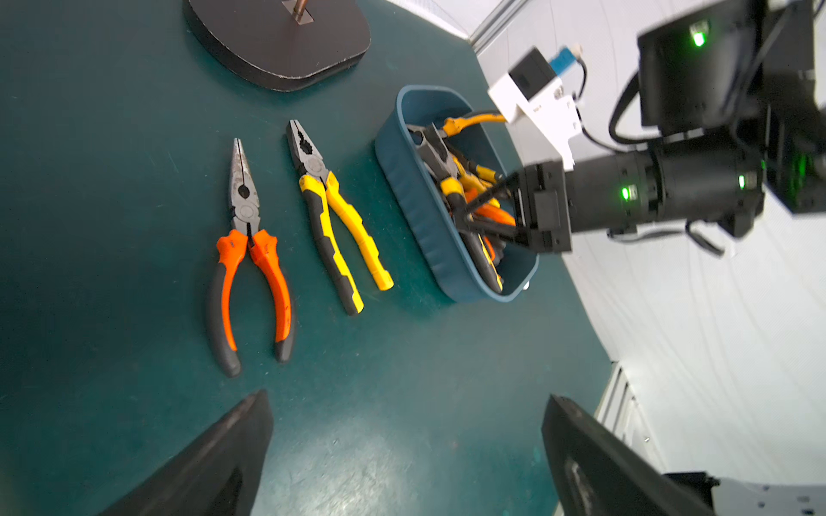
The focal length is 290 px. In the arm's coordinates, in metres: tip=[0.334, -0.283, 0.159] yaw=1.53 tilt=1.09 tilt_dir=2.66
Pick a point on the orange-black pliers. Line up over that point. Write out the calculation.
Orange-black pliers: pixel (245, 235)
Going straight down, the gripper lands at: (272, 407)
Offset right in the picture ~ -0.043 m
Offset up in the picture ~ 0.104 m
Picture right, in the arm's axes = (cos(yaw), sin(yaw)) = (cos(1.53), sin(1.53)) = (0.041, 0.999)
Picture up, in the arm's axes = (-sin(yaw), cos(yaw)) = (-0.999, 0.041)
Move = offset right * picture right + offset up * picture up = -0.043 * (0.041, 0.999) + 0.104 * (-0.999, 0.041) = (-0.106, -0.039) m
Target = tip + move = (0.334, -0.283) + (-0.106, -0.039) = (0.228, -0.322) m
Distance to move = sqrt((-0.106)**2 + (-0.039)**2) = 0.113 m
Lined up before moving (within 0.02 m)? 0.113 >= 0.02, so no
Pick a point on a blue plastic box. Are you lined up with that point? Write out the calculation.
Blue plastic box: pixel (426, 104)
Going straight down, the gripper lands at: (272, 407)
Offset right in the picture ~ 0.105 m
Offset up in the picture ~ 0.312 m
Picture right, in the arm's axes = (cos(yaw), sin(yaw)) = (cos(1.53), sin(1.53)) = (0.041, 0.999)
Picture up, in the arm's axes = (-sin(yaw), cos(yaw)) = (-0.999, 0.041)
Move = offset right * picture right + offset up * picture up = 0.105 * (0.041, 0.999) + 0.312 * (-0.999, 0.041) = (-0.307, 0.118) m
Target = tip + move = (0.334, -0.283) + (-0.307, 0.118) = (0.027, -0.165) m
Distance to move = sqrt((-0.307)**2 + 0.118**2) = 0.329 m
Lined up (within 0.02 m)? 0.329 >= 0.02, so no
